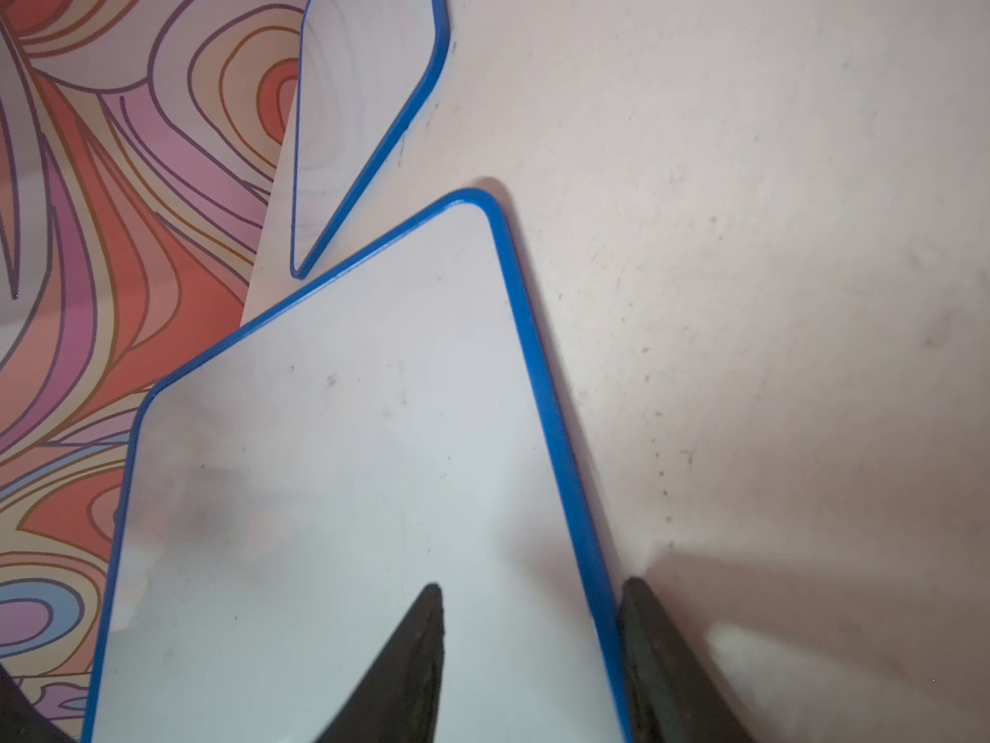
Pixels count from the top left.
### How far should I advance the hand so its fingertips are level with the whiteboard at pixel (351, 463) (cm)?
7.9 centimeters.

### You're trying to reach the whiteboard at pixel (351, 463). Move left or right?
Left.

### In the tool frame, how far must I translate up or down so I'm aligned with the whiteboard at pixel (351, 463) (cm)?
Down 2.7 centimeters.

